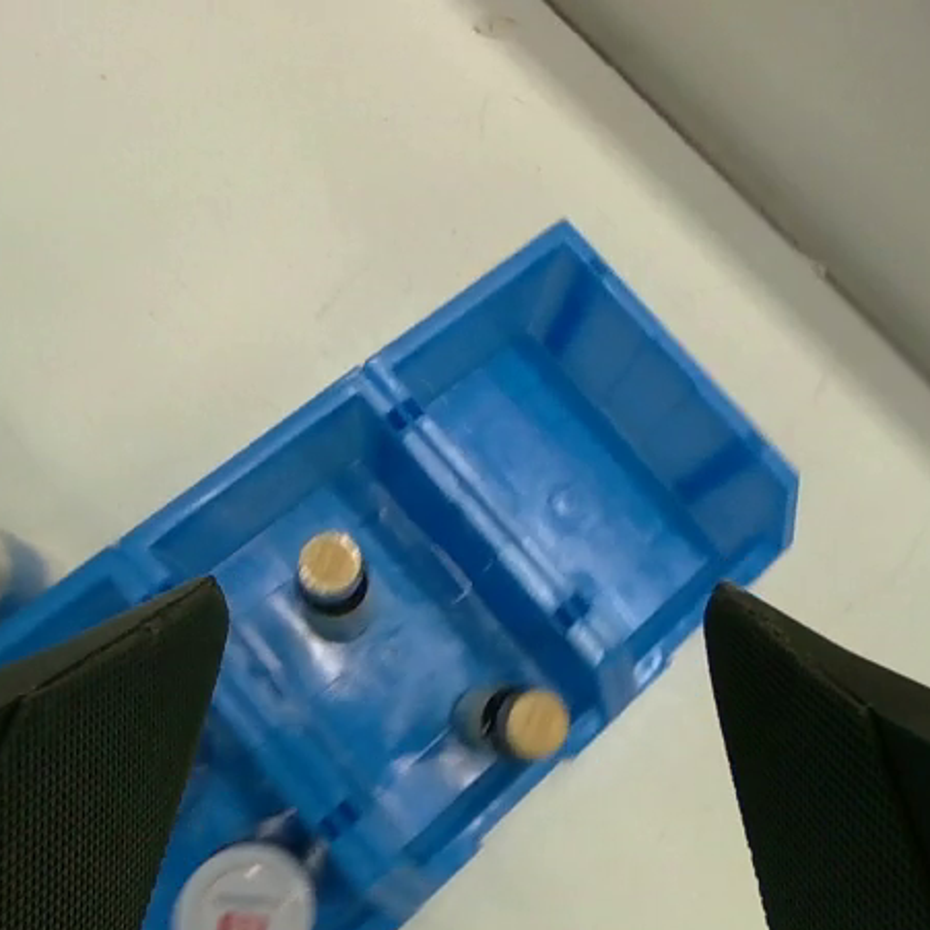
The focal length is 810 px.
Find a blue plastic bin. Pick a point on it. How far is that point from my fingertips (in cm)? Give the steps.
Where the fingertips would meet: pixel (462, 597), depth ≈ 14.9 cm
Blue plastic bin: pixel (545, 483), depth ≈ 54.5 cm
Ahead = object depth − fingertip depth = 54.5 − 14.9 = 39.6 cm
Right of the fingertips ≈ 3.9 cm
Down from the fingertips ≈ -3.3 cm
Straight-line distance = √(ahead² + right² + down²) = √(39.6² + 3.9² + (-3.3)²) = 39.9 cm
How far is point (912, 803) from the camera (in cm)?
7.6
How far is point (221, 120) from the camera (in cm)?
57.6
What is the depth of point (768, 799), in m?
0.115
